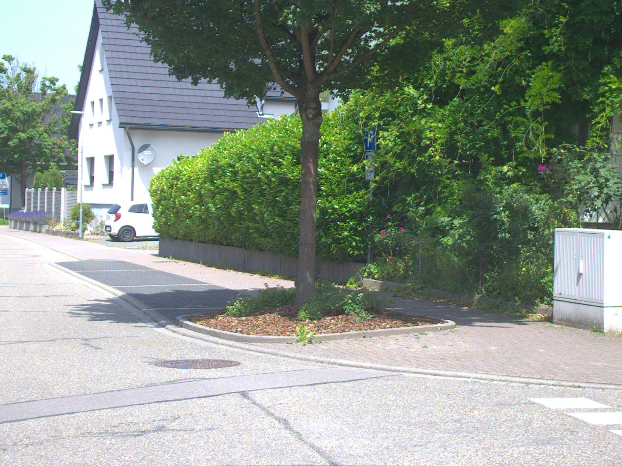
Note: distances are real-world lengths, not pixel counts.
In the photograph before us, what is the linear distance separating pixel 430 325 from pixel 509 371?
299 cm

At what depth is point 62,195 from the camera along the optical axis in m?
65.1

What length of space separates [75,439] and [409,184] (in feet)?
50.0

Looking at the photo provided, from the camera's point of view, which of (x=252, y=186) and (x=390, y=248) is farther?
(x=252, y=186)

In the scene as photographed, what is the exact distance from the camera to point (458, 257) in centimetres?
2064

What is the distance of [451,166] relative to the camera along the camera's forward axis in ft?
71.5

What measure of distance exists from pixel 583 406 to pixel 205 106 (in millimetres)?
43350

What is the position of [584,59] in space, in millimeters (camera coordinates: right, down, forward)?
(4163, -2636, 20317)

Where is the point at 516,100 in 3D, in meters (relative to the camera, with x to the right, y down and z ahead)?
(3.28, -2.09, 21.21)

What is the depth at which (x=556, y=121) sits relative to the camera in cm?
2100

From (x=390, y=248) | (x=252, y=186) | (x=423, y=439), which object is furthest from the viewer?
(x=252, y=186)

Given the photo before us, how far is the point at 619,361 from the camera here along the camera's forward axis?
43.1 ft

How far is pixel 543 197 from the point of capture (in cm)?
2135

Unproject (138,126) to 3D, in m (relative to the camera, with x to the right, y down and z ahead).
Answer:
(-6.74, -4.14, 52.03)

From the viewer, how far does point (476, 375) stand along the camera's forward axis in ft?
38.9

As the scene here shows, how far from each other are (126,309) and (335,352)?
576cm

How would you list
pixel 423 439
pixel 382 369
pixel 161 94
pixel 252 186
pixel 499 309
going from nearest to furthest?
pixel 423 439 → pixel 382 369 → pixel 499 309 → pixel 252 186 → pixel 161 94

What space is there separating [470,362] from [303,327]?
8.16 feet

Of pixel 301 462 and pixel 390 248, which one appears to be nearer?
pixel 301 462

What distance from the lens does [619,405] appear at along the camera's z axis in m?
10.5

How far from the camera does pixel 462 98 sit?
22.5m

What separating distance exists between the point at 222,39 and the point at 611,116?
22.3 feet

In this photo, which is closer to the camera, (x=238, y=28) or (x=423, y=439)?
(x=423, y=439)
